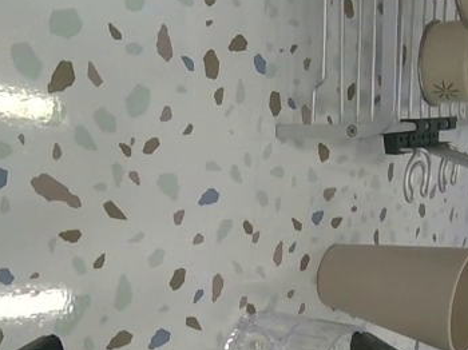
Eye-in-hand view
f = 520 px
To line the gripper up with the dish rack at (389, 48) along the image's horizontal axis, should it move left or right?
[A] left
[B] right
[B] right
In this image, should the gripper shift left or right to narrow the gap between itself and the beige cup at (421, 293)?
[A] left
[B] right
[B] right
